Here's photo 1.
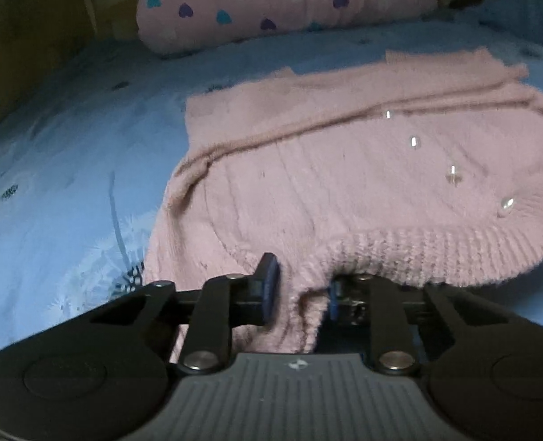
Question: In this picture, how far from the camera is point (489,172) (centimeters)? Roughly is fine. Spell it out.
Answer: Twenty-one centimetres

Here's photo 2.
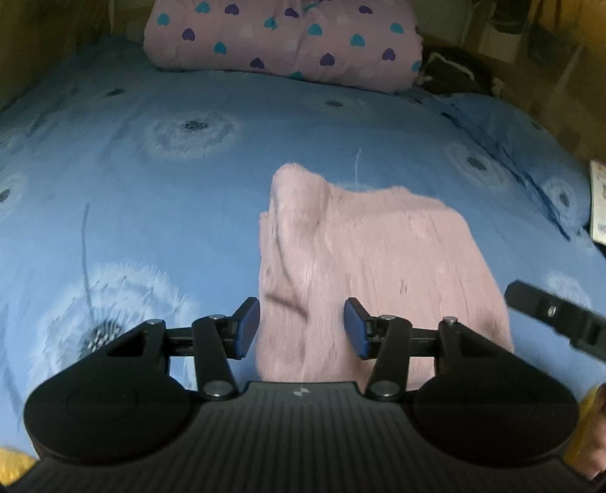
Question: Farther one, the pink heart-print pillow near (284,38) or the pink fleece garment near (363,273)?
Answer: The pink heart-print pillow

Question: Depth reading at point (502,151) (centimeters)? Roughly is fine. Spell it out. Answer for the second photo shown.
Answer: Fifty-nine centimetres

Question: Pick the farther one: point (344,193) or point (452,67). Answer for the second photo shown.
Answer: Point (452,67)

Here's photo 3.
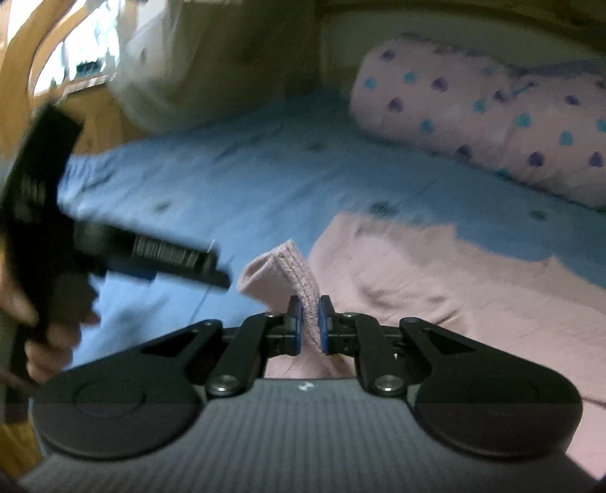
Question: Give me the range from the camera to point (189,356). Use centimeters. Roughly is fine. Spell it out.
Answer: Six centimetres

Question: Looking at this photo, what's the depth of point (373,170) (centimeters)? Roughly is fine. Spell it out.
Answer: Sixty-one centimetres

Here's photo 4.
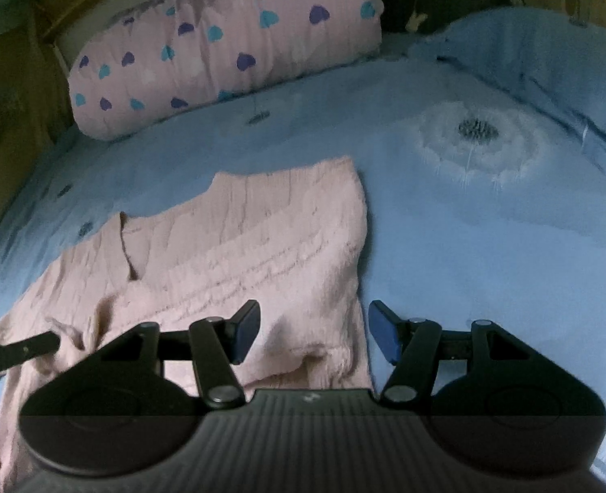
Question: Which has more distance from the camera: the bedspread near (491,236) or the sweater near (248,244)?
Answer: The sweater

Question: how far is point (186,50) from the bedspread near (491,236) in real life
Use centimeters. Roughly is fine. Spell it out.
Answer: Sixty-seven centimetres

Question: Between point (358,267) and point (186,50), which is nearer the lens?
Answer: Point (358,267)

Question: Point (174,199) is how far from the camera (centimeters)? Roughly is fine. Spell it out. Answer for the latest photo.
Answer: Thirty-seven centimetres

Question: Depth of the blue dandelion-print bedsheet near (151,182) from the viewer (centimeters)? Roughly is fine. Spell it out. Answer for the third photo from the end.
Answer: Thirty-three centimetres

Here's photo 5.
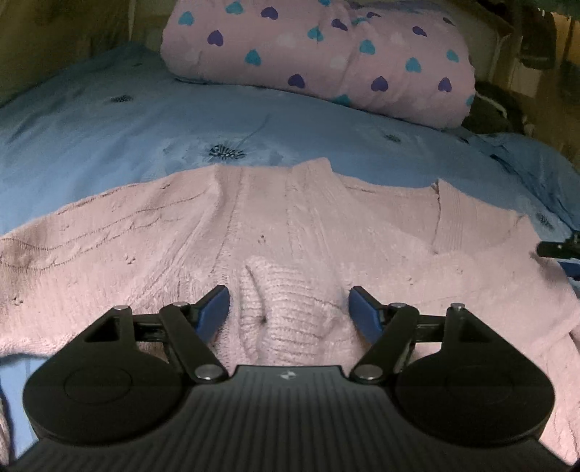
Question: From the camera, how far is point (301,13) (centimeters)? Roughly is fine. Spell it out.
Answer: Fifty centimetres

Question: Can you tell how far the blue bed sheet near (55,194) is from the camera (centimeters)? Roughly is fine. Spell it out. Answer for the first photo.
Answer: Thirty-four centimetres

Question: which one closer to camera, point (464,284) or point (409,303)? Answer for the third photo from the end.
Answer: Point (409,303)

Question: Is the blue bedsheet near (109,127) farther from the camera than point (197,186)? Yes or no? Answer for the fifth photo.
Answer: Yes

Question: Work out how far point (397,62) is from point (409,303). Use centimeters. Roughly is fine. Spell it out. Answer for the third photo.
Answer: Seventy-three centimetres

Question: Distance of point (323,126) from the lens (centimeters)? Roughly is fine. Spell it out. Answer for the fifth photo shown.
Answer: Forty-six centimetres

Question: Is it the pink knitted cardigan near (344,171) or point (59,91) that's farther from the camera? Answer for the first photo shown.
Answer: Point (59,91)

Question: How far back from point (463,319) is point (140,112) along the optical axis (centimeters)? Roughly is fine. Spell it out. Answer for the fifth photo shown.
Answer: Thirty-three centimetres

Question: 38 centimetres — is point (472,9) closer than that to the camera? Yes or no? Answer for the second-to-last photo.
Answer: No

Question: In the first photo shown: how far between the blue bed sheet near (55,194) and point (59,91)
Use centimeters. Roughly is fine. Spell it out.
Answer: Eighty centimetres

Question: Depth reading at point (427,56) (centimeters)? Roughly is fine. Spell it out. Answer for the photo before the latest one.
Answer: Fifty-two centimetres

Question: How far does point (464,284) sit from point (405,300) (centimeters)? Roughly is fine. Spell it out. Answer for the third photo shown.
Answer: Nine centimetres

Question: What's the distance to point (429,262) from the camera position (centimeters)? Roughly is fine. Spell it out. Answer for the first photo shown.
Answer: Twelve centimetres

